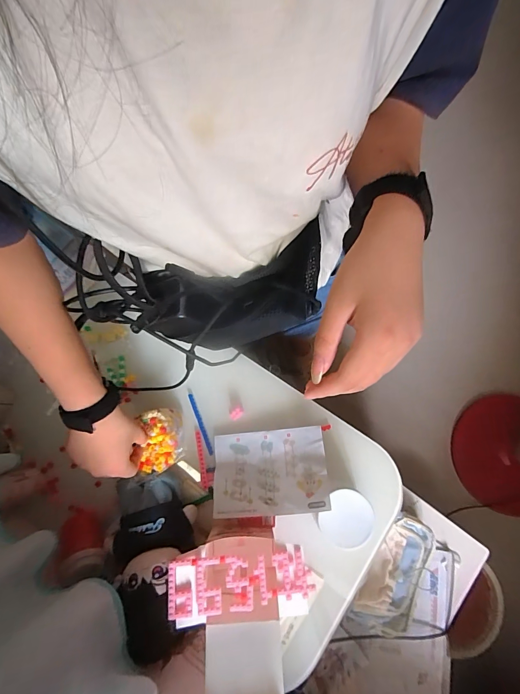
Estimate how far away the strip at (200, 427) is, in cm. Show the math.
Endpoints: (189, 390), (212, 455)
Physical span ≈ 11.1 cm
Apparent span = √((212 - 189)² + (455 - 390)²) = 69 px
Focal length ≈ 350 px
Depth = focal length · physical span / apparent span = 350 · 11.1 / 69 = 56.3 cm
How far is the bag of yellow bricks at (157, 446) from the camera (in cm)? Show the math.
Endpoints: (159, 408), (160, 474)
Physical span ≈ 9.6 cm
Apparent span = √((160 - 159)² + (474 - 408)²) = 66 px
Depth = focal length · physical span / apparent span = 350 · 9.6 / 66 = 50.9 cm
